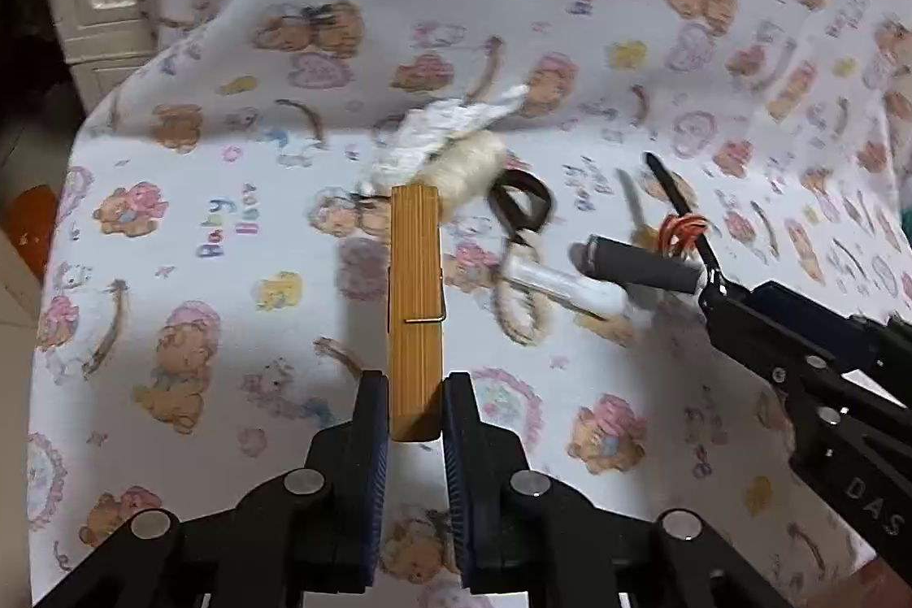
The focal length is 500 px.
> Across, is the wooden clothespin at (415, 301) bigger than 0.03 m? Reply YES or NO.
NO
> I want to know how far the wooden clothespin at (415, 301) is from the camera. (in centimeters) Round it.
Approximately 13 cm
